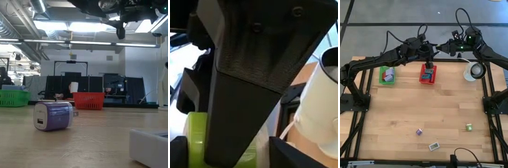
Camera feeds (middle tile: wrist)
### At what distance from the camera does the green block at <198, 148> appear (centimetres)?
9 centimetres

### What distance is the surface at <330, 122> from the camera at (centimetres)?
43 centimetres

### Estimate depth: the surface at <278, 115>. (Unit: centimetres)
63 centimetres

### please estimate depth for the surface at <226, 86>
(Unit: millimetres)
95 millimetres

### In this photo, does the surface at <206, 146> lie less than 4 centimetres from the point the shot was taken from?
nope

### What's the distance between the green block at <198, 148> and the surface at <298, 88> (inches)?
23 inches

